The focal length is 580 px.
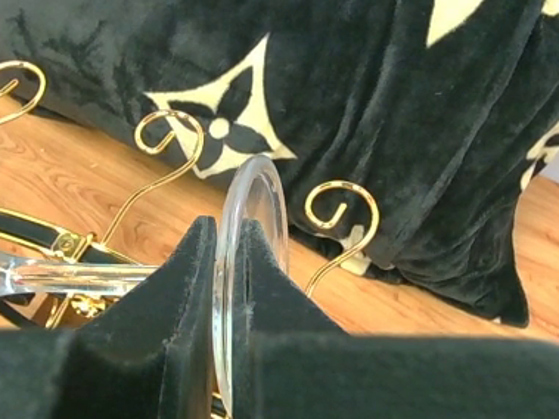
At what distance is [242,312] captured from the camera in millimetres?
88

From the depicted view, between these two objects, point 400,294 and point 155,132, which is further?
point 400,294

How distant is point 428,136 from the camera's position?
1.522 feet

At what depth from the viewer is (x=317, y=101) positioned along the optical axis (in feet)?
1.530

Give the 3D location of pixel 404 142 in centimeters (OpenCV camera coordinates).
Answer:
(10.2, -5.5, 46.8)

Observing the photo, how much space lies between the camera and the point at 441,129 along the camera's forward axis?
46.0 centimetres

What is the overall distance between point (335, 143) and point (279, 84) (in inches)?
2.67

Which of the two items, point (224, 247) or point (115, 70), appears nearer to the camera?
point (224, 247)

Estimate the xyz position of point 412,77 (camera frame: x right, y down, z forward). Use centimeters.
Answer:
(10.4, -10.4, 44.7)

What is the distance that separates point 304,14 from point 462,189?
0.203 meters

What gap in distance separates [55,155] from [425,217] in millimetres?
424

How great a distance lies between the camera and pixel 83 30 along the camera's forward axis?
504 mm

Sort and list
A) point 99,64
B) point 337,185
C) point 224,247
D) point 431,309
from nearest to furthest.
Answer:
point 224,247
point 337,185
point 99,64
point 431,309

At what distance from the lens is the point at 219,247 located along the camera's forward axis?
12.5 cm

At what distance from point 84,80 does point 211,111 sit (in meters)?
0.141

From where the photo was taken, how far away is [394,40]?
1.454ft

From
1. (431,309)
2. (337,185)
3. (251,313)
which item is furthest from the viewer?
(431,309)

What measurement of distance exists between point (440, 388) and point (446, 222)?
20.38 inches

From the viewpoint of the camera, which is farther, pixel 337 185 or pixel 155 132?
pixel 155 132

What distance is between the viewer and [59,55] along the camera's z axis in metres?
0.533

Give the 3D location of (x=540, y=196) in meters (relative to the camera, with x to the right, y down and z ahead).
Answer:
(0.338, -0.017, 0.758)

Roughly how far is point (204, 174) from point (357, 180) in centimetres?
16.5

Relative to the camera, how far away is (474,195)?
0.514 meters
